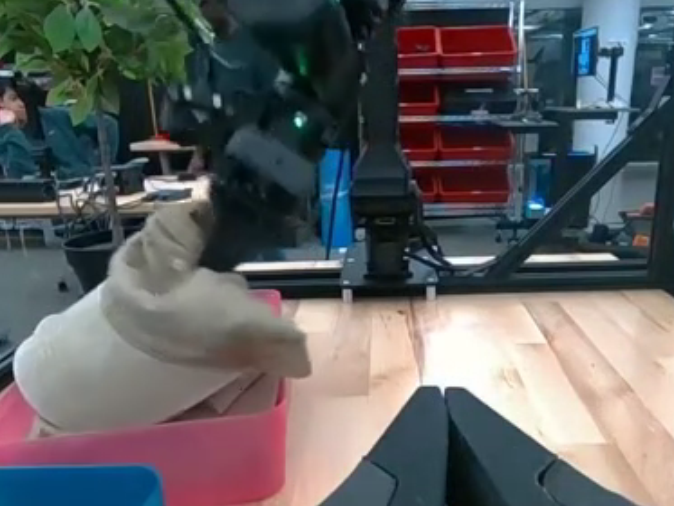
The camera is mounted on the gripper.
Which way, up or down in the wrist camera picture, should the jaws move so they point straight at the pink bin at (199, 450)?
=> Down
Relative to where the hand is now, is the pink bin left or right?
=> Left
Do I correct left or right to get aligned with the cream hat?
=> Left
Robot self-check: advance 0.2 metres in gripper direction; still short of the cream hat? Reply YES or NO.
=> YES
